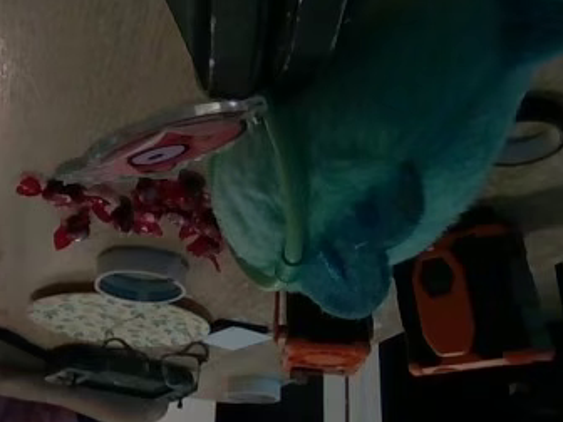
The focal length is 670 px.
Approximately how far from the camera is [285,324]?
468 millimetres

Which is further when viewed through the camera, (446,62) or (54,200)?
(54,200)

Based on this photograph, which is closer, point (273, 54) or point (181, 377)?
point (273, 54)

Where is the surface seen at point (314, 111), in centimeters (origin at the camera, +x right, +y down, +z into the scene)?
(0.4, -1.4, 9.4)

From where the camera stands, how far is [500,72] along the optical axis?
4.12 inches

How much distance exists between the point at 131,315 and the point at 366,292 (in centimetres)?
59.5

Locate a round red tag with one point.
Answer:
(163, 143)

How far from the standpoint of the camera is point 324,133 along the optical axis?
9.4cm

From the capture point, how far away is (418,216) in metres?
0.101

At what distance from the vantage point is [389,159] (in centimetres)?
9.5

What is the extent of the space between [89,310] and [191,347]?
171 millimetres

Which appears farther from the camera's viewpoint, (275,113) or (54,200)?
(54,200)

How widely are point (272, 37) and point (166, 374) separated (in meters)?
0.780

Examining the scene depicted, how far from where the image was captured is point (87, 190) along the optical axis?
1.408 ft

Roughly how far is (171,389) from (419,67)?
2.752 ft

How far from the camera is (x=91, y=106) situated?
0.345 m

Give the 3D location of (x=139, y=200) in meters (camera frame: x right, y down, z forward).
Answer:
(-0.092, -0.007, 0.427)

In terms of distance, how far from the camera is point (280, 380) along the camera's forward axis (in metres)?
0.932
